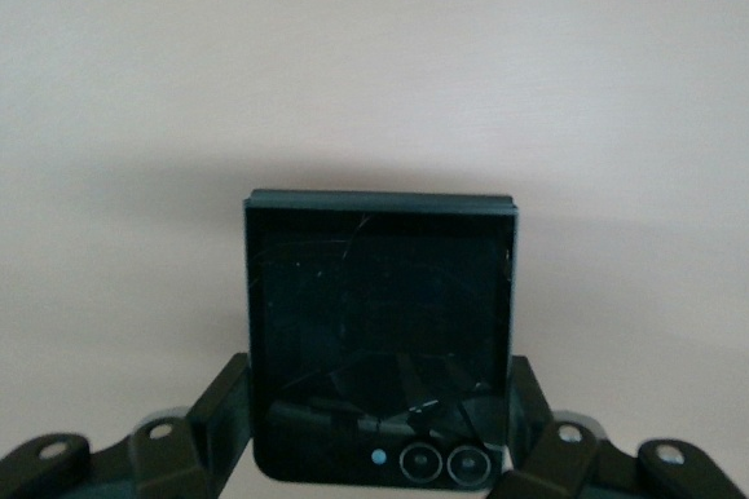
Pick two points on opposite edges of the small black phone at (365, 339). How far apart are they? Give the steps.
Real size ≈ 7.1 cm
Edges: (251, 336), (510, 343)
Apparent size = √((510 - 251)² + (343 - 336)²) = 259 px
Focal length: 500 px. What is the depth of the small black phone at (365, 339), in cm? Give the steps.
Distance = focal length · real size / apparent size = 500 · 7.1 / 259 = 13.7 cm
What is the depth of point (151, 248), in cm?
23.3
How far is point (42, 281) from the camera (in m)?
0.236
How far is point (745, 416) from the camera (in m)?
0.230
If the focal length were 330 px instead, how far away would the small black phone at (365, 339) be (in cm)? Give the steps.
Distance = focal length · real size / apparent size = 330 · 7.1 / 259 = 9.0 cm
